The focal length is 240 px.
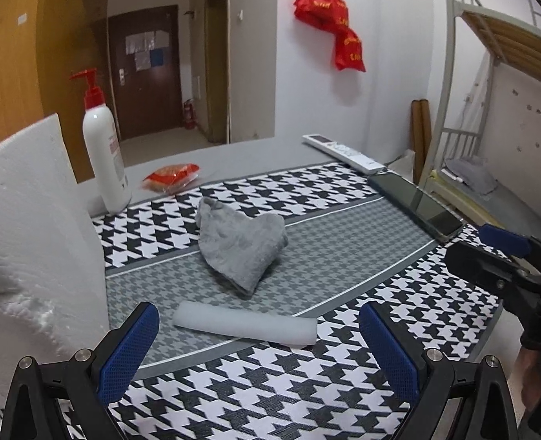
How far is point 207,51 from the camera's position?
2.048m

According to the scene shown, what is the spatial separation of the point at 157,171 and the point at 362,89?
5.143 ft

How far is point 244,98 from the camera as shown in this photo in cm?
156.5

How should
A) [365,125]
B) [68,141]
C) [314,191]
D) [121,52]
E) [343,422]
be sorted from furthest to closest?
[121,52] → [365,125] → [68,141] → [314,191] → [343,422]

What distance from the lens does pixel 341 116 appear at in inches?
56.94

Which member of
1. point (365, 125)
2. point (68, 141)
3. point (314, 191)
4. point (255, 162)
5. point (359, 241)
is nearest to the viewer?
point (359, 241)

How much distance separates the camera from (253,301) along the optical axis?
19.1 cm

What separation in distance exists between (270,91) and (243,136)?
57.4 cm

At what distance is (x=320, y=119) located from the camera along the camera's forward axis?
1398 millimetres

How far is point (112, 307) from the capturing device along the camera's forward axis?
0.561ft

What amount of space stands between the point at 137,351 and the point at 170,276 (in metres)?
0.135

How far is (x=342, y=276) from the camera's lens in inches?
8.44

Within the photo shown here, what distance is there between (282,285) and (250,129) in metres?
1.579

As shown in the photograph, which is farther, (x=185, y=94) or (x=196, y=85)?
(x=185, y=94)

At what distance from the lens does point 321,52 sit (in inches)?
44.68

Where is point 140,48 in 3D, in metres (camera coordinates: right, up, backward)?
(-1.773, 2.456, -2.408)

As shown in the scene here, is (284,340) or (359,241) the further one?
(359,241)

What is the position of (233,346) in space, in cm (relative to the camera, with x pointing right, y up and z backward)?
(-2.6, -9.1, -15.7)

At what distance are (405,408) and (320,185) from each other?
0.305 meters

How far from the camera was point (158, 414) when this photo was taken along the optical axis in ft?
0.350

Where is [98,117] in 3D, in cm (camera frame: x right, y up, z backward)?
(-20.3, 12.7, -21.6)

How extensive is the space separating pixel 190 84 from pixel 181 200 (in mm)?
3579

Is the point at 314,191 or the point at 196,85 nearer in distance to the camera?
the point at 314,191
